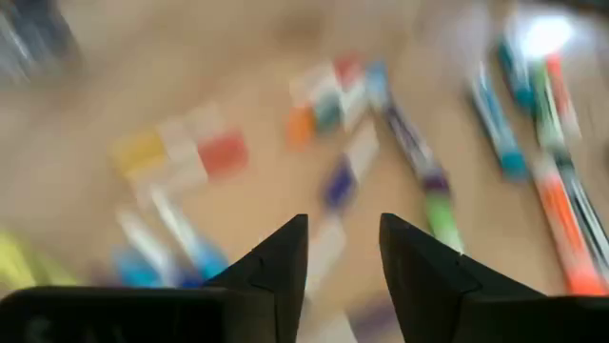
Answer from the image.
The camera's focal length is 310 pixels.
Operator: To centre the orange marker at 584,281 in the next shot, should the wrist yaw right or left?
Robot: Right
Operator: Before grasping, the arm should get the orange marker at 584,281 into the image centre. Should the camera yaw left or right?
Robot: Right
